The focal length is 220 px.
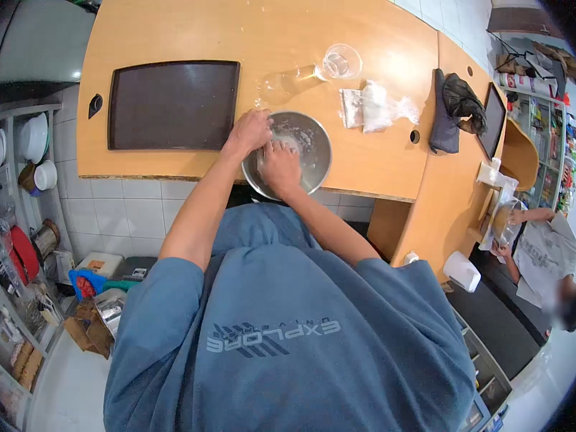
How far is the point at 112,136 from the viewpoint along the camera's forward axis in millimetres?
438

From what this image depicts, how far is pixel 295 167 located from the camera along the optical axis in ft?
1.706

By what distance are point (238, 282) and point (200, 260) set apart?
0.207ft

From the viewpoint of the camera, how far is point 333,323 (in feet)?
0.748

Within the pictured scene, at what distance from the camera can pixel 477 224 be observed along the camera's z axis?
2.958 feet

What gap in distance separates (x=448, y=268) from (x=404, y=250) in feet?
1.236

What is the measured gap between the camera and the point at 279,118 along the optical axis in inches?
20.95

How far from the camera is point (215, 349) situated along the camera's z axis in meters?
0.192

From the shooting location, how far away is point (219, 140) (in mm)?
504

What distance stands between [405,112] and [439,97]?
0.786ft

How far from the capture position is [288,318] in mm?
235

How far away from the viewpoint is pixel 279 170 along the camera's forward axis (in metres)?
0.498

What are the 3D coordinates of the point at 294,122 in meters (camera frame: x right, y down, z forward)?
(0.019, -0.240, 0.536)

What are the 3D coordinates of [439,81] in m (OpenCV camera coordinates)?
(0.546, -0.477, 0.538)

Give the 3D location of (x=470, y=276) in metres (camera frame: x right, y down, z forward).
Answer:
(0.918, 0.298, 0.789)
